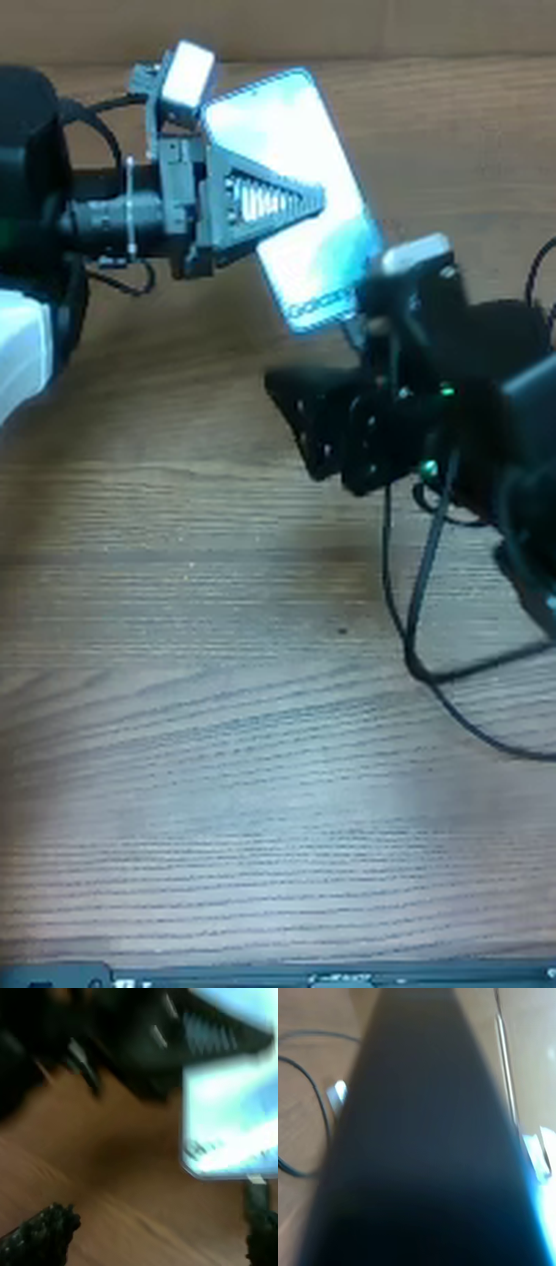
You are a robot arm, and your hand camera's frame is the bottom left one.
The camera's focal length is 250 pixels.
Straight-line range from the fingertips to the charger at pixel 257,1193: 6 cm.
